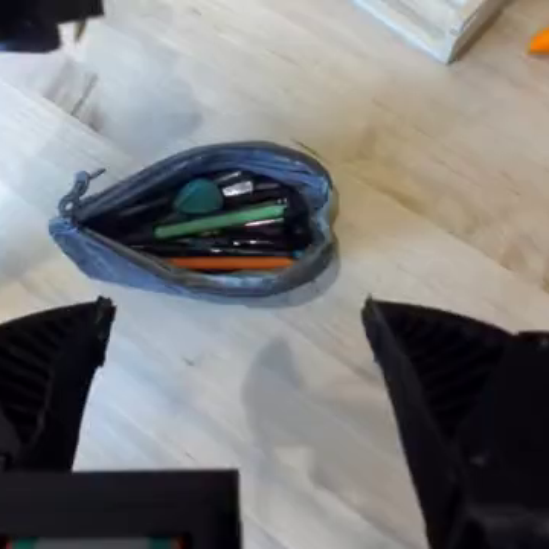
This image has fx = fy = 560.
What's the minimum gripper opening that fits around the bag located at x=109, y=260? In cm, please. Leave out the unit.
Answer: 11.0
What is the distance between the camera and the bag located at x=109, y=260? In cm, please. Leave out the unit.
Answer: 44.7
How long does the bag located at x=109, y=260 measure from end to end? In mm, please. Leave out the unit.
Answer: 218
